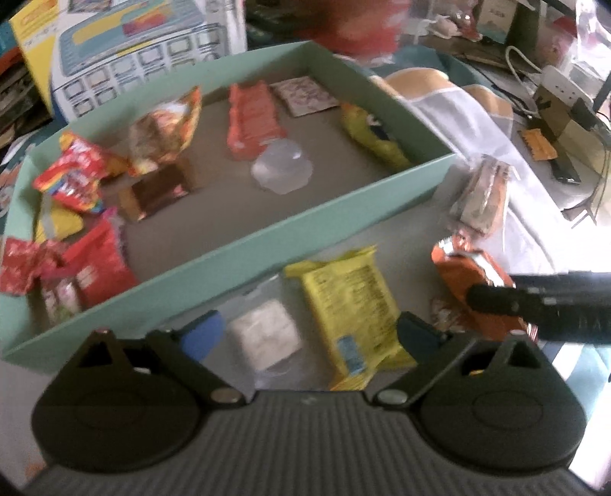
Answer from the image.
Question: Which is the closer of the two, the spot at pixel <481, 131> or the spot at pixel <140, 231>?
Answer: Going with the spot at pixel <140, 231>.

Question: Which is the closer of the two, the spot at pixel <490, 265> or the spot at pixel <150, 53>?
Answer: Going with the spot at pixel <490, 265>.

Question: Which is the closer of the two, the spot at pixel <177, 285> or the spot at pixel <463, 324>?
Answer: Going with the spot at pixel <177, 285>.

Question: Is the spot at pixel <92, 257> in excess of 3 inches from the lens?
Answer: Yes

